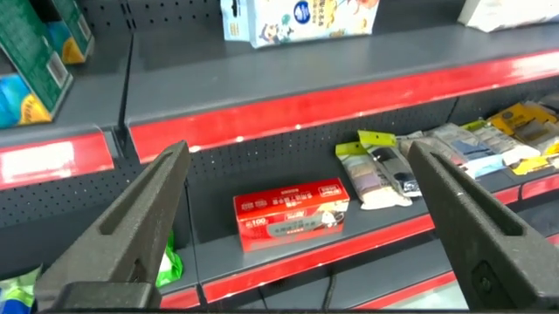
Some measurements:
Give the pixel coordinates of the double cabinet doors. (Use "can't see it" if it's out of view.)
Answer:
can't see it
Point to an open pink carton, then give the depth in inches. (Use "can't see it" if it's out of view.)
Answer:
can't see it
Depth of the red box from the viewer? Reply in plain English. (Use "can't see it" if it's out of view.)
Answer:
That's 23.0 inches.
